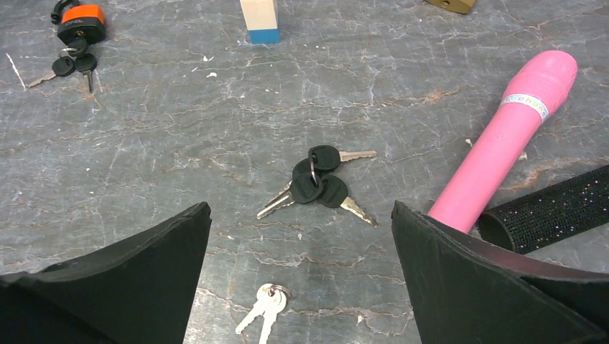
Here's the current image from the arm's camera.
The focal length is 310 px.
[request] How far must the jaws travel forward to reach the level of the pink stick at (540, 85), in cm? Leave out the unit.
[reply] 14.0
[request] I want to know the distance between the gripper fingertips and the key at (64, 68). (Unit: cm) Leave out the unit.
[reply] 35.4
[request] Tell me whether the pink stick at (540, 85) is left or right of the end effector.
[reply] right
